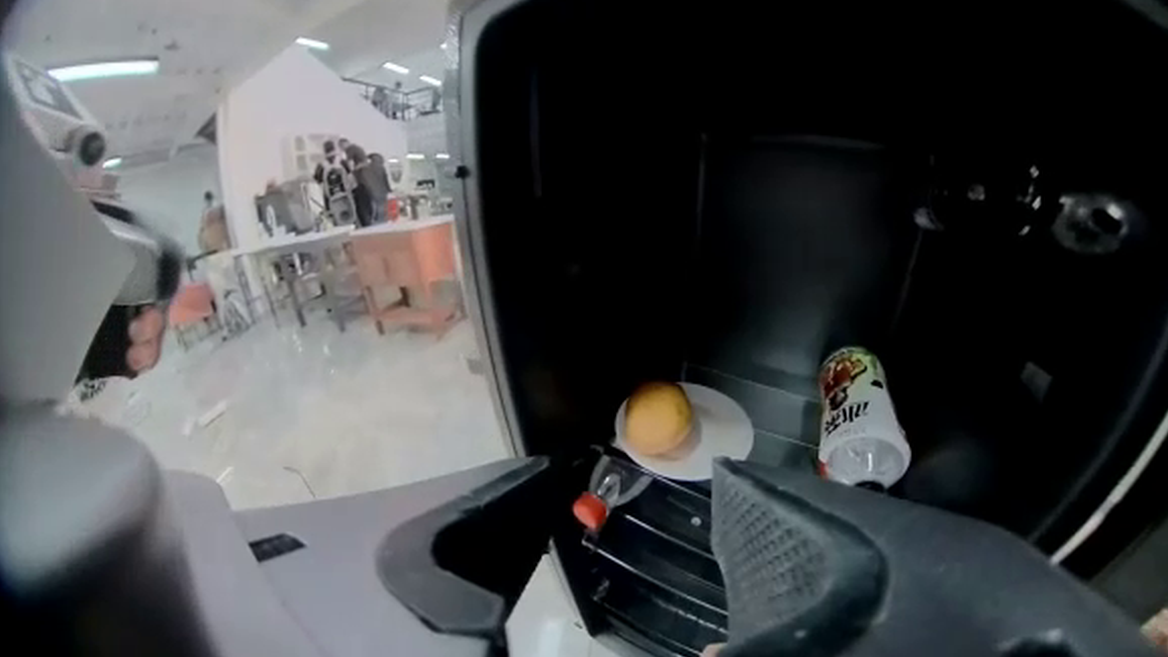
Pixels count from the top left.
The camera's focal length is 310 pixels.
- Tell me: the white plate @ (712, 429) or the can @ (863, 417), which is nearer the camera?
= can
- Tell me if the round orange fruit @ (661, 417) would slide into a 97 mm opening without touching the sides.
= yes
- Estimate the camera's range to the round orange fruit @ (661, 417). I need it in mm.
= 288
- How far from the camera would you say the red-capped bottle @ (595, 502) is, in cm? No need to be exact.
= 30
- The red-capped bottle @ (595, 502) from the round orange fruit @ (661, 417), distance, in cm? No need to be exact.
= 12
